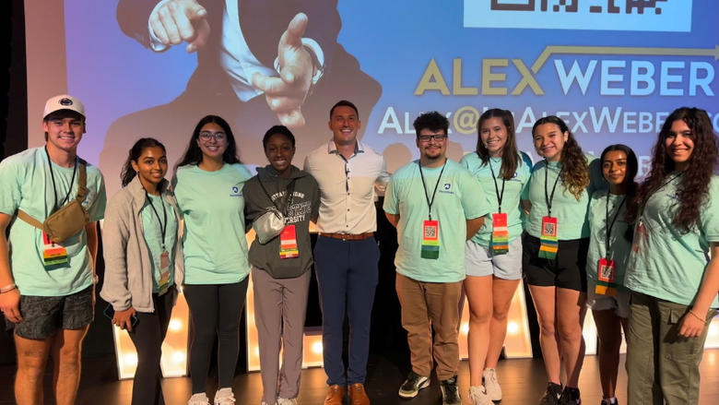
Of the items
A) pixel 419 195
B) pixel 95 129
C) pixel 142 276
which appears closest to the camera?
pixel 142 276

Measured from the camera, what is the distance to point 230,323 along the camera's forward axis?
7.80ft

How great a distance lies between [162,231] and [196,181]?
0.29 metres

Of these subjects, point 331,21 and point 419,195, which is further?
point 331,21

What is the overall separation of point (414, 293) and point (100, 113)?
3.06 metres

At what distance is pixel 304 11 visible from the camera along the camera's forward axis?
158 inches

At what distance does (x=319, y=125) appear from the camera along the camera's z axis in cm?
417

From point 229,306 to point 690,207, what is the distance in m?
2.07

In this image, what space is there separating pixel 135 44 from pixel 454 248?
319 centimetres

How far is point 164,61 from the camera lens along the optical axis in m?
3.98

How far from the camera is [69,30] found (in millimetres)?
3842

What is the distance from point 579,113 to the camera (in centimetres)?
435

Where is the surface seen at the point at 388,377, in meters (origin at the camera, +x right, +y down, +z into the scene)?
(0.20, 1.18, 3.17)

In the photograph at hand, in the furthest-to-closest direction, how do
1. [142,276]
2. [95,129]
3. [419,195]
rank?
[95,129], [419,195], [142,276]

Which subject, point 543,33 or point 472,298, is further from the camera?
point 543,33

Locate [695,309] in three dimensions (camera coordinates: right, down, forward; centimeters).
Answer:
(132, 42, 185)

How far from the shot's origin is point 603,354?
2.46 m

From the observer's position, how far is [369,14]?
408cm

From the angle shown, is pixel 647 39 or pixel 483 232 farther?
pixel 647 39

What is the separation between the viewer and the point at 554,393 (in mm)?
2639

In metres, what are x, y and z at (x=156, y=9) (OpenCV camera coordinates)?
(-1.69, -1.60, 3.92)

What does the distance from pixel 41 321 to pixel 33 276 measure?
0.20m

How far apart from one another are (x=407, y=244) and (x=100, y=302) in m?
2.50
